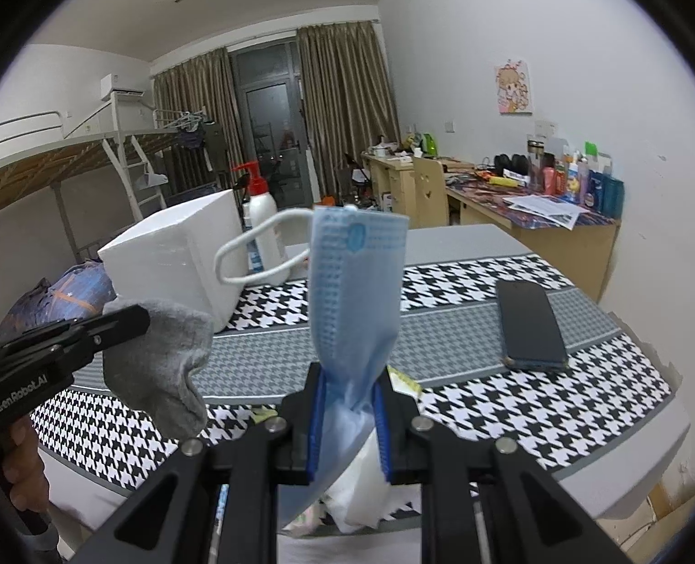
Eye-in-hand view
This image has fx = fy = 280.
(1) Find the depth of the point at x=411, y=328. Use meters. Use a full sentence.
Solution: The camera is separated from the point at x=411, y=328 by 0.314 m.
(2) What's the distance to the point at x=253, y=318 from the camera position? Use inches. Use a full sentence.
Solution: In camera coordinates, the point at x=253, y=318 has a depth of 14.6 in.
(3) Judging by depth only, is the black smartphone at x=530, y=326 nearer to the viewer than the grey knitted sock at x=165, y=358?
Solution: nope
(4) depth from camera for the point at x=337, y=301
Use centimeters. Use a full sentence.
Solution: The distance between the lens and the point at x=337, y=301 is 8.7 cm.
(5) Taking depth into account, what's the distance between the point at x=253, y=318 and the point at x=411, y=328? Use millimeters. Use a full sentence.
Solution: The vector from the point at x=253, y=318 to the point at x=411, y=328 has a length of 212 mm.
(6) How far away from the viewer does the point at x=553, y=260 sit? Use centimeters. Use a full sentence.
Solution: From the viewpoint of this photo, the point at x=553, y=260 is 66.8 cm away.
